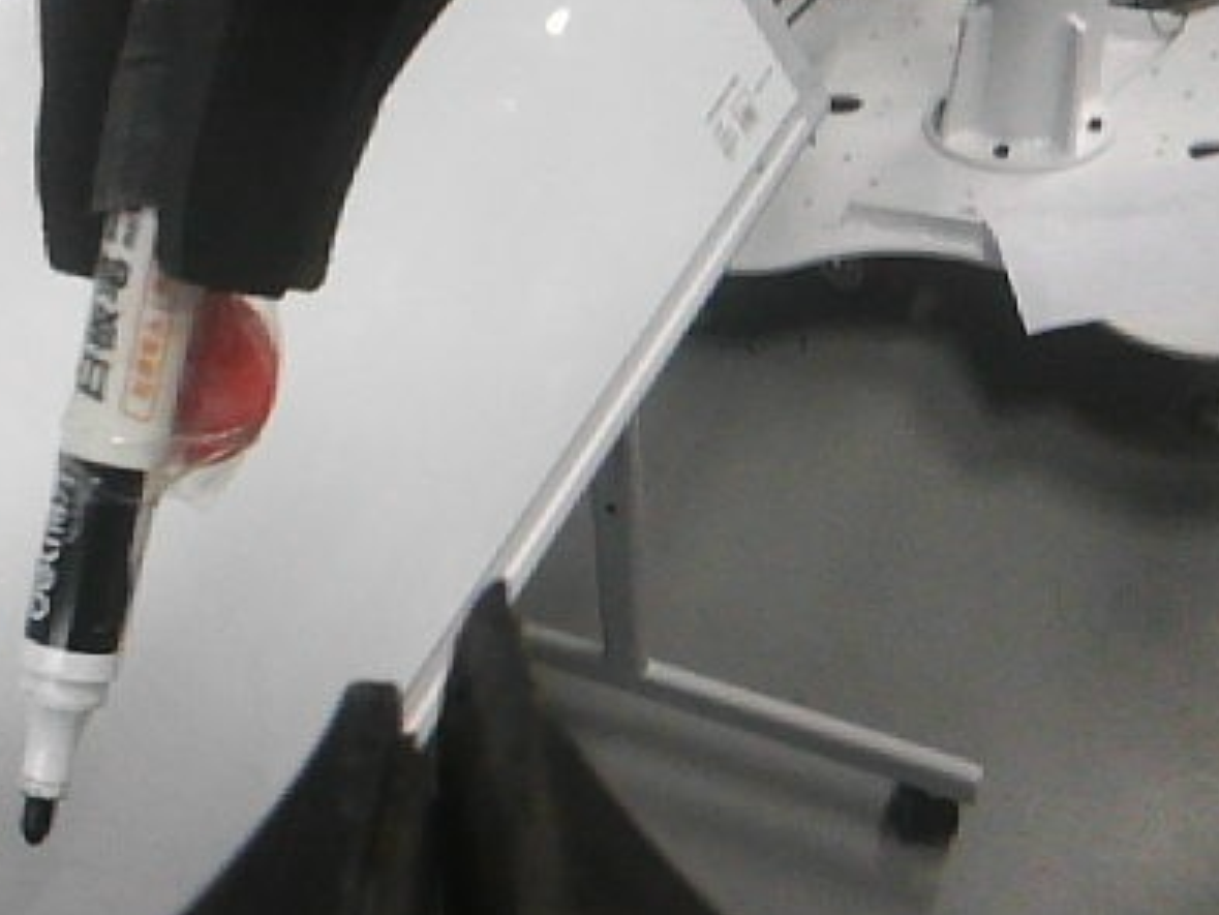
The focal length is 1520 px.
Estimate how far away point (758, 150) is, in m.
0.777
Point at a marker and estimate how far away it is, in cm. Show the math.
Pixel: (119, 423)
Opposite edges: (47, 517), (145, 535)
Size in the image = √((145 - 47)² + (535 - 517)²) = 100 px
True size ≈ 1.4 cm
Distance from the camera = focal length · true size / size in the image = 1520 · 1.4 / 100 = 21.3 cm
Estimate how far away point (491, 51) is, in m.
0.598
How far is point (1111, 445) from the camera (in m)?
1.552
